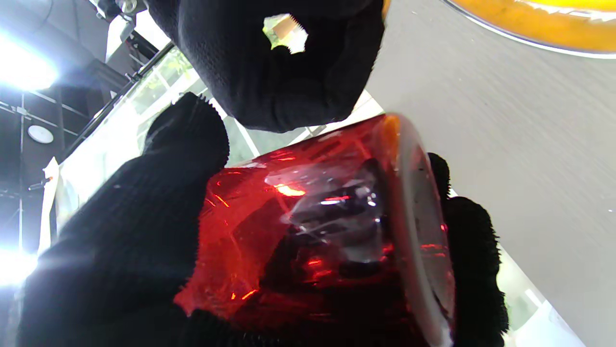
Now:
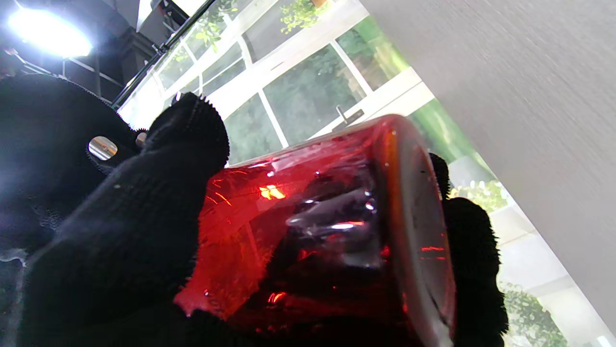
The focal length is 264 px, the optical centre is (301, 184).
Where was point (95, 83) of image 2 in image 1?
[57, 115]
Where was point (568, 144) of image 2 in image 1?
[469, 131]
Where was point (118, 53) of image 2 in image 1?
[82, 84]
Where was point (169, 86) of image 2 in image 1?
[142, 111]
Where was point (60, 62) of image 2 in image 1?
[20, 95]
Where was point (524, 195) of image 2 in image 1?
[457, 181]
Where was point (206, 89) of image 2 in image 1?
hidden
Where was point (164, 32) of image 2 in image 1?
[131, 64]
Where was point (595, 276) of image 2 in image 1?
[513, 237]
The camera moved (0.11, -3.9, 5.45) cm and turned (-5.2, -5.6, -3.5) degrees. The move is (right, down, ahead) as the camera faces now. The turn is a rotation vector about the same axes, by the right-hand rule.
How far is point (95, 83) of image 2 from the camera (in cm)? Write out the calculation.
Match in image 1: (57, 115)
Lens distortion: small
With the camera's turn undone = (57, 115) rotated by (5.2, 5.6, 3.5) degrees = (100, 82)
Disparity in x = 100 - 95 = 5 px, too small to triangulate
Estimated depth: about 280.7 cm
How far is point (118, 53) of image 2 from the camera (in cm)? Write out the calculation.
Match in image 1: (82, 84)
Lens distortion: small
With the camera's turn undone = (82, 84) rotated by (5.2, 5.6, 3.5) degrees = (122, 52)
Disparity in x = 122 - 118 = 4 px, too small to triangulate
Estimated depth: about 316.8 cm
